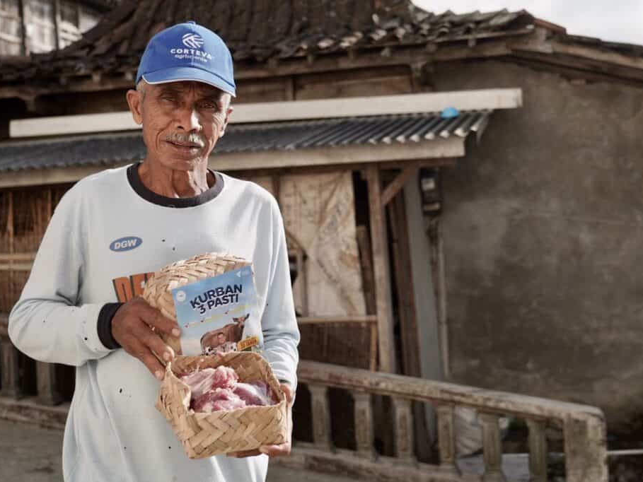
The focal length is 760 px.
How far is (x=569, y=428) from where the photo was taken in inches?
217

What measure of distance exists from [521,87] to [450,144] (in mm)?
2190

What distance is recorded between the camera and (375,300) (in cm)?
726

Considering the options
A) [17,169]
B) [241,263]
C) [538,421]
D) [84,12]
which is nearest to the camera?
[241,263]

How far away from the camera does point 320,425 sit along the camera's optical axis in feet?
21.5

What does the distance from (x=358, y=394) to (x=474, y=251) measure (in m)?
2.61

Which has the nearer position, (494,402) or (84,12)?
(494,402)

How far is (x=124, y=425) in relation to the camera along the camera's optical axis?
80.4 inches

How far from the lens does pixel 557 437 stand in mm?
8427

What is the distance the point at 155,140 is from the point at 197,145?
12 centimetres

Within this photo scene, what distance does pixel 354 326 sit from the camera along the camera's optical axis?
23.6ft

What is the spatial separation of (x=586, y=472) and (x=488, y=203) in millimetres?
3542

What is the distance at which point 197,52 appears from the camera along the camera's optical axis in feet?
6.76

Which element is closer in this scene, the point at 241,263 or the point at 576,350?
the point at 241,263

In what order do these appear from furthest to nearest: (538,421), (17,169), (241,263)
(17,169) > (538,421) > (241,263)

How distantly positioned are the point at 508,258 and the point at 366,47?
8.96 feet

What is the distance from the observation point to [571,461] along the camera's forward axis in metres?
5.47

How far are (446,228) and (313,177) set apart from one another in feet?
6.18

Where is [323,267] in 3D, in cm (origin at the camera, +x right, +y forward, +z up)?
(2, 726, -25)

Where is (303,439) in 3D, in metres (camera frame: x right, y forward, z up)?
(-0.18, 7.68, -2.00)

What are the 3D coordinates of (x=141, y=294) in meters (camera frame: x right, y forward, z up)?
(-0.48, 2.04, -0.14)

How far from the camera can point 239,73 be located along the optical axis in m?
8.42

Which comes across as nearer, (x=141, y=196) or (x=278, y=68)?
(x=141, y=196)
